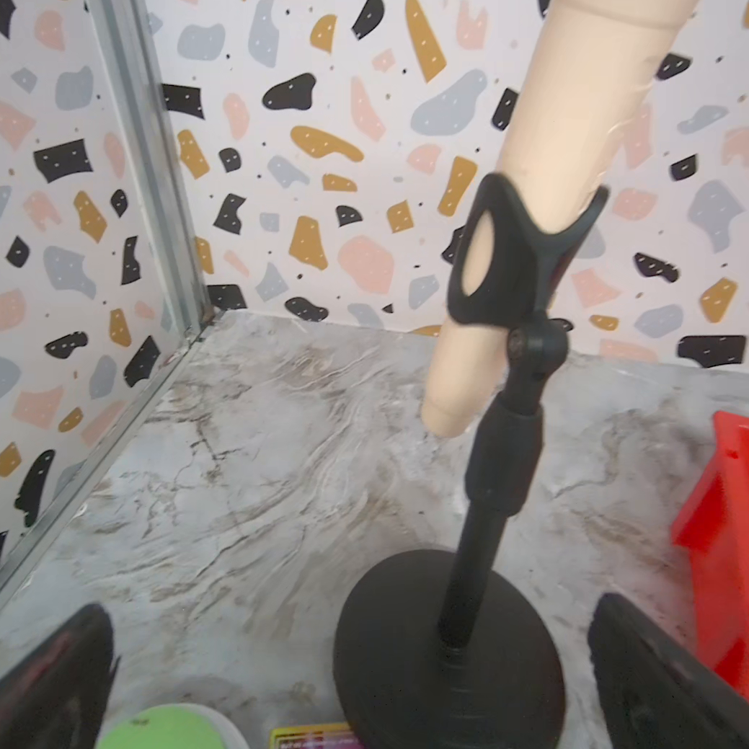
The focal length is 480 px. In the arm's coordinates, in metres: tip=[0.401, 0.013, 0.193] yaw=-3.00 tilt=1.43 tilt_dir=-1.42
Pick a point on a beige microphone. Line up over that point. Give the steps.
Beige microphone: at (564, 124)
Spot straight below the gripper: below the image
Error right in the image ≈ 0.067 m
Error up in the image ≈ 0.105 m
Image right, in the arm's axes = (cos(yaw), sin(yaw)) = (cos(-3.00), sin(-3.00)) = (-0.990, -0.141)
Image up, in the arm's axes = (-sin(yaw), cos(yaw)) = (0.141, -0.990)
Move = error right · image right + error up · image up = 0.067 · (-0.990, -0.141) + 0.105 · (0.141, -0.990) = (-0.052, -0.113) m
Goal = tip + move = (0.401, 0.013) + (-0.052, -0.113) = (0.349, -0.100) m
Length of the move = √((-0.052)² + (-0.113)²) = 0.124 m
Already lined up (within 0.02 m)? 0.124 ≥ 0.02, so no
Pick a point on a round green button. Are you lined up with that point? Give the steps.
Round green button: at (175, 731)
Spot straight below the gripper: below the image
Error right in the image ≈ -0.078 m
Error up in the image ≈ 0.039 m
Image right, in the arm's axes = (cos(yaw), sin(yaw)) = (cos(-3.00), sin(-3.00)) = (-0.990, -0.141)
Image up, in the arm's axes = (-sin(yaw), cos(yaw)) = (0.141, -0.990)
Move = error right · image right + error up · image up = -0.078 · (-0.990, -0.141) + 0.039 · (0.141, -0.990) = (0.083, -0.028) m
Goal = tip + move = (0.401, 0.013) + (0.083, -0.028) = (0.484, -0.015) m
Length of the move = √(0.083² + (-0.028)²) = 0.088 m
Lined up (within 0.02 m)? 0.088 ≥ 0.02, so no
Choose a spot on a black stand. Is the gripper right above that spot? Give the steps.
Black stand: at (414, 679)
Spot straight below the gripper: below the image
Error right in the image ≈ 0.028 m
Error up in the image ≈ 0.057 m
Image right, in the arm's axes = (cos(yaw), sin(yaw)) = (cos(-3.00), sin(-3.00)) = (-0.990, -0.141)
Image up, in the arm's axes = (-sin(yaw), cos(yaw)) = (0.141, -0.990)
Move = error right · image right + error up · image up = 0.028 · (-0.990, -0.141) + 0.057 · (0.141, -0.990) = (-0.020, -0.060) m
Goal = tip + move = (0.401, 0.013) + (-0.020, -0.060) = (0.381, -0.047) m
Length of the move = √((-0.020)² + (-0.060)²) = 0.063 m
Lined up (within 0.02 m)? 0.063 ≥ 0.02, so no
